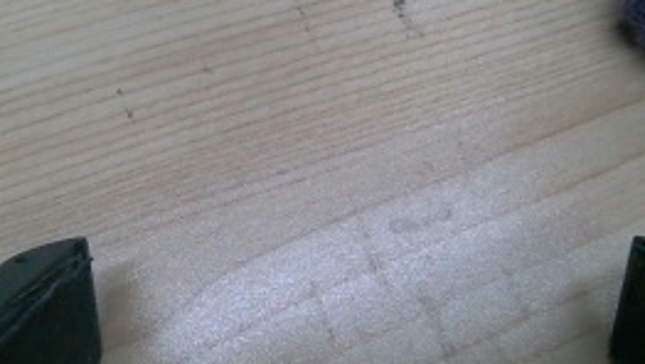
Q: What is the distance between the point at (542, 131) and the point at (542, 352), measured point to point (cm)? Leave out the unit.
A: 4.5
Q: Find the distance between the point at (67, 47) and the camera. Report lengths in cm. Leave out the unit.
A: 11.6
Q: please estimate depth for the point at (40, 97)
Report lengths in cm. Leave out the unit.
A: 11.1
